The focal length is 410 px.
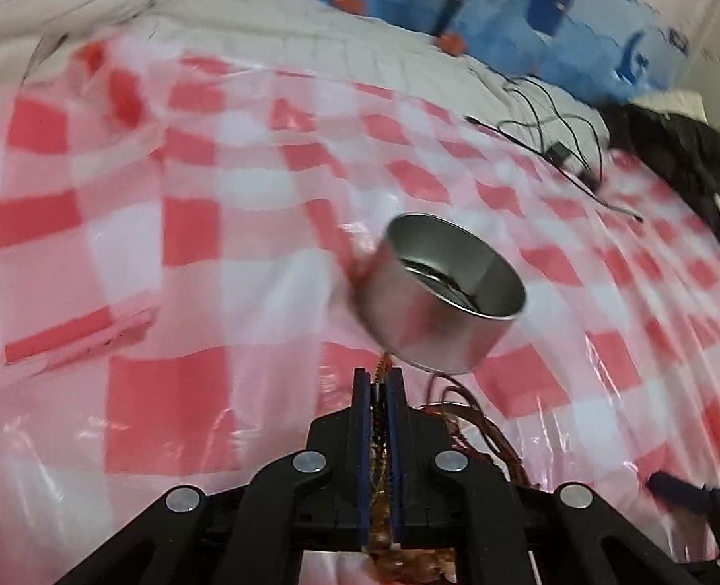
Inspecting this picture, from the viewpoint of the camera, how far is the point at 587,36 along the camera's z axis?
2.817ft

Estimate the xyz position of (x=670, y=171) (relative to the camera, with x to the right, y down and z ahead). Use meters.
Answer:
(0.680, -0.261, 0.675)

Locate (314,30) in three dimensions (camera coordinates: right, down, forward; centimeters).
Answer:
(-8.8, -48.6, 64.3)

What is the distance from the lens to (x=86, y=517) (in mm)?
109

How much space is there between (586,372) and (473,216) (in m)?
0.18

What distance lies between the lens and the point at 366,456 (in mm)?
84

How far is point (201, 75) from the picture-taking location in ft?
1.25

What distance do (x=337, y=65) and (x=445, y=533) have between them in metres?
0.70

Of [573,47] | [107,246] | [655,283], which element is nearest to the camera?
[107,246]

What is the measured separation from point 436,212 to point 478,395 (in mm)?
183

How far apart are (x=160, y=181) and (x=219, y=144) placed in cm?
11.3

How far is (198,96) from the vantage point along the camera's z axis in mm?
355

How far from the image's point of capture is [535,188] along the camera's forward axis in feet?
1.59

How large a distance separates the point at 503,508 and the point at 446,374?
0.18 metres

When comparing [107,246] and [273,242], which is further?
[273,242]

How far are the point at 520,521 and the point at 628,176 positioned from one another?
2.952 feet

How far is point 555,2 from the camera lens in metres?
0.74

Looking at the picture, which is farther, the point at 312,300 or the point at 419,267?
the point at 419,267

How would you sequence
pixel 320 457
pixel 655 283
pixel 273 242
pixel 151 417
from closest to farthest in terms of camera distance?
1. pixel 320 457
2. pixel 151 417
3. pixel 273 242
4. pixel 655 283

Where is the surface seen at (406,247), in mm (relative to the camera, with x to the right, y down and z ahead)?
(32, -31, 283)

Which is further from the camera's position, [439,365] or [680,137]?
[680,137]

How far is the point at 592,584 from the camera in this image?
0.04 metres

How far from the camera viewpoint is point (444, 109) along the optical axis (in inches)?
22.60
